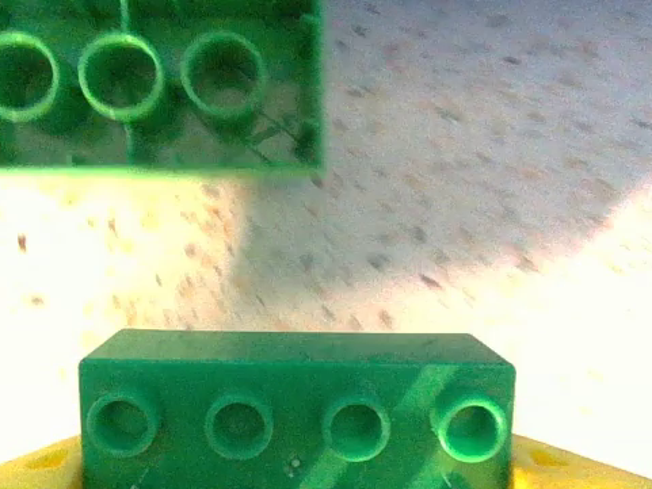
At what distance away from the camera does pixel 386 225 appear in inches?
4.37

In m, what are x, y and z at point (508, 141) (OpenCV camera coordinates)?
(0.038, -0.021, 0.114)

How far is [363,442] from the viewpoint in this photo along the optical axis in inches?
2.90

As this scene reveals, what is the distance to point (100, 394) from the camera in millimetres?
71

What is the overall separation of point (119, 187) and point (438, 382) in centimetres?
7.0

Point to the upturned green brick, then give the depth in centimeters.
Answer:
(113,69), 9.1 centimeters

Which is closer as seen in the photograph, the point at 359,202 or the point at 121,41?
the point at 121,41

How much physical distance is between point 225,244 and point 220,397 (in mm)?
41

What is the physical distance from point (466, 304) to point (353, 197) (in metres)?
0.033

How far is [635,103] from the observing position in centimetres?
11.7

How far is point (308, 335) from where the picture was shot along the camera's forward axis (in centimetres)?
9.2

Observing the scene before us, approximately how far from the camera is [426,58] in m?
0.111

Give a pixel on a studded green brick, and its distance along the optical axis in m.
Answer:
(296, 442), 0.074 m

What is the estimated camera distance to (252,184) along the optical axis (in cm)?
10.7

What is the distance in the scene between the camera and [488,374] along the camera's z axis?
0.075 metres

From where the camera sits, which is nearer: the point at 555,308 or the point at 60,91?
the point at 60,91

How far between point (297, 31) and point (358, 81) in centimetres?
1.5

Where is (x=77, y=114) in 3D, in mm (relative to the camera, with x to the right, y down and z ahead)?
(-44, -23, 93)
